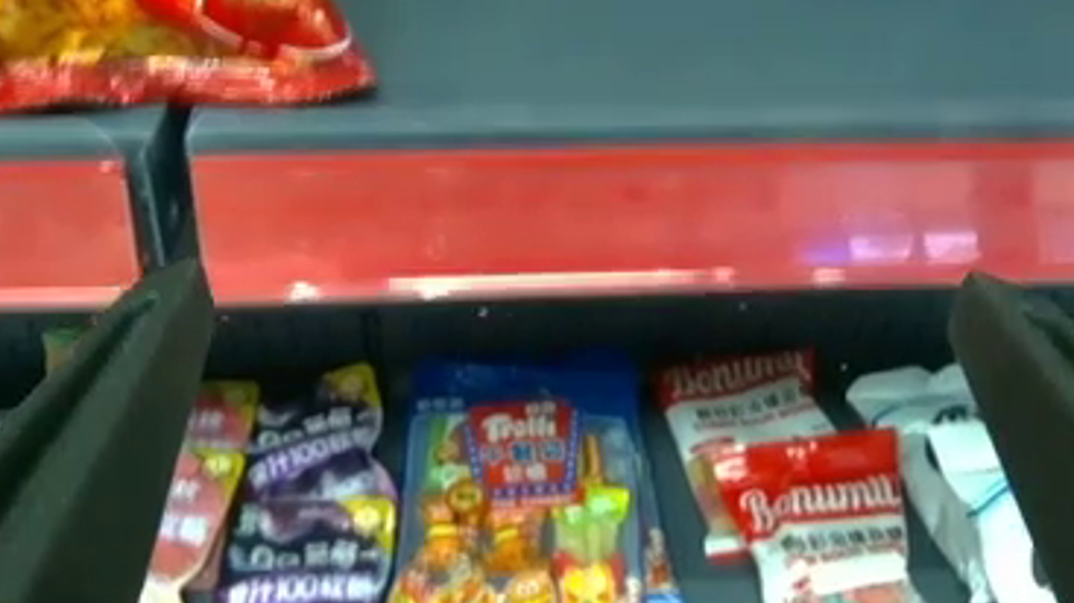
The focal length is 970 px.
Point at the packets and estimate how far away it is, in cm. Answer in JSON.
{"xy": [519, 528], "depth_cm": 52.6}
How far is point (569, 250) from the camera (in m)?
0.237
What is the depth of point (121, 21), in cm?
22.8
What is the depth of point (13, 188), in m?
0.234
